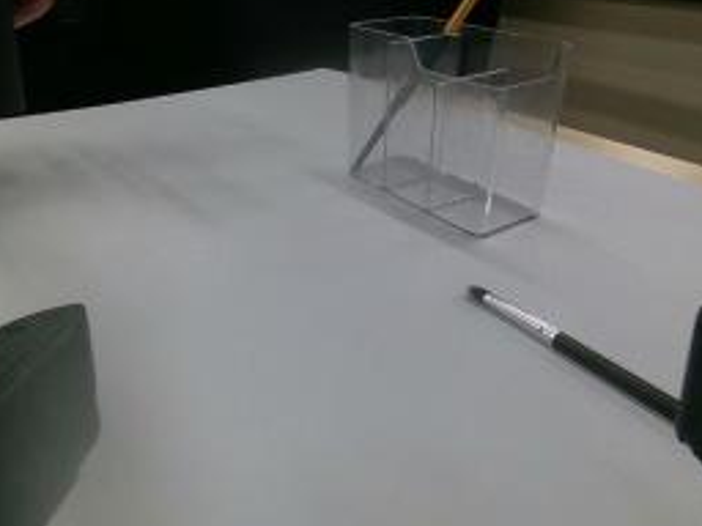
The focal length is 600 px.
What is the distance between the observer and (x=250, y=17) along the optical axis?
1038 mm

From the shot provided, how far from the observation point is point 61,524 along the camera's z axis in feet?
0.587

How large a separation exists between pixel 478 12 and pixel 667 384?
4.272 ft

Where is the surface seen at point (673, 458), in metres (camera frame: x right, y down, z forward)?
(0.110, 0.067, 0.205)

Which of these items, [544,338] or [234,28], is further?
[234,28]

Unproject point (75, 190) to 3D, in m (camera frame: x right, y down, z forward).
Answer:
(-0.188, -0.050, 0.402)

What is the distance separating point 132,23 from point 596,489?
3.085ft

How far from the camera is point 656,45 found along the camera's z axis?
4.679 feet

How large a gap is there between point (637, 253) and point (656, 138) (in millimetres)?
1341

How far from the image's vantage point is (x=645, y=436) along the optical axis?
0.699 feet

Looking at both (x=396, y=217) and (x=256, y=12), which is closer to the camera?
(x=396, y=217)

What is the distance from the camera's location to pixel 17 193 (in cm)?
39.9

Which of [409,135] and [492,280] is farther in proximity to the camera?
[409,135]

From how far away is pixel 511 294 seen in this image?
29.5 centimetres

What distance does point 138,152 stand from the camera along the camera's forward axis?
0.469 m

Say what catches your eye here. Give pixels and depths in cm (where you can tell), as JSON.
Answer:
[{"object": "clear three-compartment holder", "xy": [462, 119]}, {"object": "black brush", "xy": [571, 349], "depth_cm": 25.1}]

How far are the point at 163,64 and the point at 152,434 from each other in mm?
877

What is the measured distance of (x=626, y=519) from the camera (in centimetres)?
18.3
